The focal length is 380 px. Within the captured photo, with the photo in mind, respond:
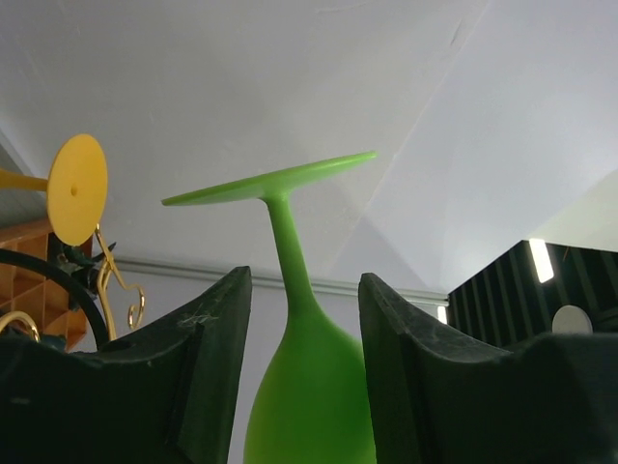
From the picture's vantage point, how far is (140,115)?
524 millimetres

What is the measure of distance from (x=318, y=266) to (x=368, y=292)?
0.81m

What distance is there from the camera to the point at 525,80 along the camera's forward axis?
1.491ft

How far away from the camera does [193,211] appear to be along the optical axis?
2.424 ft

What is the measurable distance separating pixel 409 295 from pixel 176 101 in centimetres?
77.9

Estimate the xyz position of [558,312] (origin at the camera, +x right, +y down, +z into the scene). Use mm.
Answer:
(1231, 391, 1846)

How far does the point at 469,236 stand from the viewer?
780mm

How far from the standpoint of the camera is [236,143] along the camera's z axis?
1.862 ft

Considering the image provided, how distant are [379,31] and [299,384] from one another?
15.39 inches

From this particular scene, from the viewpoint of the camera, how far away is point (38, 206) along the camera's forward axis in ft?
2.14

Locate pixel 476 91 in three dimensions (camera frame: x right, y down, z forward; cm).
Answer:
(21.0, -17.8, 47.1)

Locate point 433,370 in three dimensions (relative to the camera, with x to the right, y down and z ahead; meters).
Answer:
(0.020, 0.022, 0.061)

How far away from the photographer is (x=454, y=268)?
91.4 centimetres

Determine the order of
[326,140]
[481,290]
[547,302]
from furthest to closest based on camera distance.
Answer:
[481,290]
[547,302]
[326,140]

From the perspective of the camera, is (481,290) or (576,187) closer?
(576,187)

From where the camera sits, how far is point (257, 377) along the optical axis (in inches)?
34.75

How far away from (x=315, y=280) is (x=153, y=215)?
43.1 cm

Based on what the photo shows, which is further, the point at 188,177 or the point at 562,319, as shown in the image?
the point at 562,319

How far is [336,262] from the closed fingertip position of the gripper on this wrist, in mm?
762

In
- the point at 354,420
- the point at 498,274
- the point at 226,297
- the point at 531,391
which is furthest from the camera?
the point at 498,274

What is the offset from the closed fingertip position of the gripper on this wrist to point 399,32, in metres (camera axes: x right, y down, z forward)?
(0.100, -0.235, 0.258)

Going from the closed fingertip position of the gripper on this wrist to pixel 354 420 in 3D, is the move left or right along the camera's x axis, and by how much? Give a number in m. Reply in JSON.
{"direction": "right", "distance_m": 0.019}

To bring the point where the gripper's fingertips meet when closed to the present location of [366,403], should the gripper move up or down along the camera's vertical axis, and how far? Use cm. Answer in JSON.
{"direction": "down", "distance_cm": 4.7}

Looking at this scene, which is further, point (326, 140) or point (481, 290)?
point (481, 290)

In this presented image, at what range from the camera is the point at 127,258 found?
3.054 ft

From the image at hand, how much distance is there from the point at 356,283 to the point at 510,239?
0.39 m

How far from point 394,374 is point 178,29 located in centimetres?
44.6
